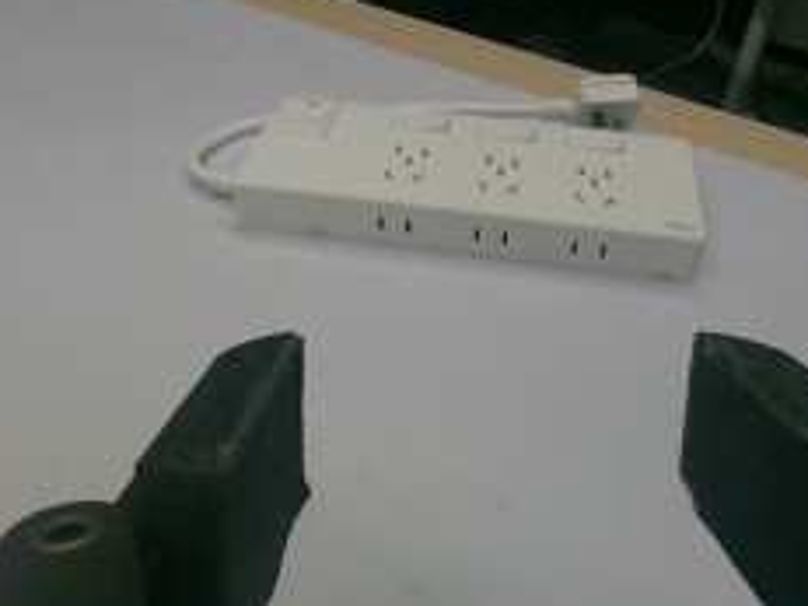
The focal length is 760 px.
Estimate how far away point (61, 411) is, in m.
0.277
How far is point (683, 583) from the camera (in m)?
0.237
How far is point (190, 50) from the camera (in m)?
0.497
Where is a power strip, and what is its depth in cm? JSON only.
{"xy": [543, 194], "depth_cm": 34.5}
